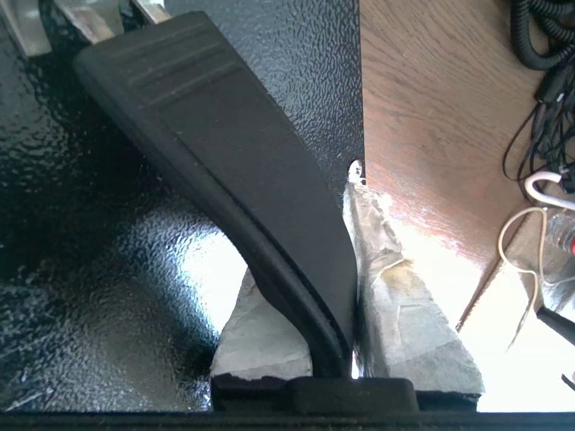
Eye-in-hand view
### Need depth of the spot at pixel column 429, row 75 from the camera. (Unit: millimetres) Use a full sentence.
In camera coordinates, the spot at pixel column 429, row 75 has a depth of 532 millimeters.

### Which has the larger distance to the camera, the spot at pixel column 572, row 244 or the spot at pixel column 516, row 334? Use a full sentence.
Between the spot at pixel column 572, row 244 and the spot at pixel column 516, row 334, the one lying at greater depth is the spot at pixel column 516, row 334.

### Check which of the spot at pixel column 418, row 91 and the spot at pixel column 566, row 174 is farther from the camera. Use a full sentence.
Of the spot at pixel column 418, row 91 and the spot at pixel column 566, row 174, the more distant from the viewpoint is the spot at pixel column 566, row 174.

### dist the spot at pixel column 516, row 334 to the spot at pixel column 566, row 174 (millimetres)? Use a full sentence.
Measured point to point, the spot at pixel column 516, row 334 and the spot at pixel column 566, row 174 are 401 millimeters apart.

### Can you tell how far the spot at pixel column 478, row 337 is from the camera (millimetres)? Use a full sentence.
The distance from the camera to the spot at pixel column 478, row 337 is 820 millimeters.

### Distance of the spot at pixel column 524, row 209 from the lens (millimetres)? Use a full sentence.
Measured from the camera, the spot at pixel column 524, row 209 is 733 millimeters away.

